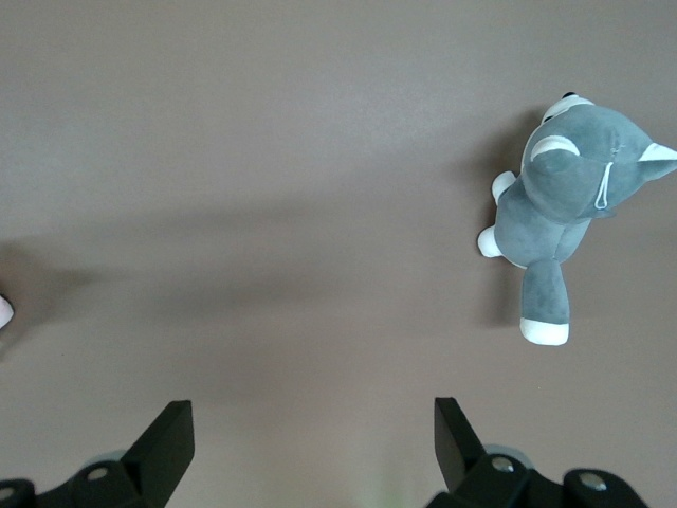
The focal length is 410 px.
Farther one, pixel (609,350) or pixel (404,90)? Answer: pixel (609,350)
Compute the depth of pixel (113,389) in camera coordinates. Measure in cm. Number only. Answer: 57.8
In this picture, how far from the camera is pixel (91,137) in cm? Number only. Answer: 49.8
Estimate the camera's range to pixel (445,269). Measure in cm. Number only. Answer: 55.1
